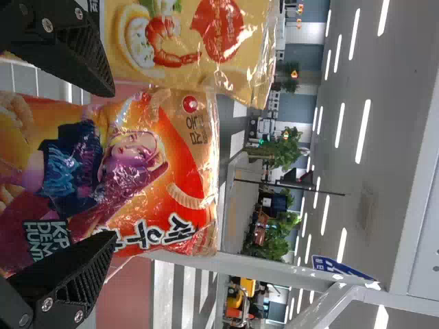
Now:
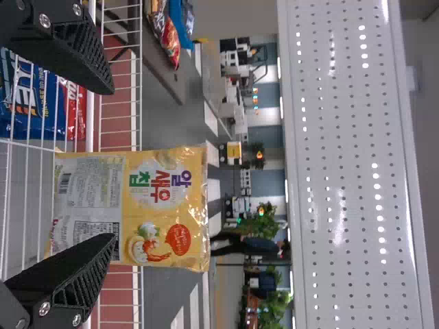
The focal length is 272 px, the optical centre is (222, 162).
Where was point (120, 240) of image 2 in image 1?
[102, 10]
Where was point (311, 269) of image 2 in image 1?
out of view
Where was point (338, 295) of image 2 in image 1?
out of view
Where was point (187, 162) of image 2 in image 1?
out of view
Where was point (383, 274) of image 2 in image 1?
out of view
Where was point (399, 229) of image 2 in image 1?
out of view
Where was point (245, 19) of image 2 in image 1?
out of view
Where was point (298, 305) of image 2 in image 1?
[418, 188]
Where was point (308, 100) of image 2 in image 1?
out of view
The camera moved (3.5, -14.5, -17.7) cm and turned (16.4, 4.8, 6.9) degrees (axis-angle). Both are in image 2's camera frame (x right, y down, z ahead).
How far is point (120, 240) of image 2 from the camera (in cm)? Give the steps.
Same point in image 1: (102, 10)
Lens distortion: small
Without the rotation = (102, 10) rotated by (-16.4, -4.8, -6.9) degrees = (75, 111)
Disparity in y = 111 - 240 = -129 px
Pixels from centre = 111 - 162 = -51 px
Depth = (focal length × move down - pixels from centre × move ahead) / disparity = (272 × (-14.5) - (-51) × (-17.7)) / (-129) = (-3944 - 902.7) / (-129) = -4846.7 / (-129) = 37.6 cm
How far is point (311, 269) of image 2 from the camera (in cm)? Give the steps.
Same point in image 1: out of view, so can't triangulate
Depth ≈ 40.0 cm
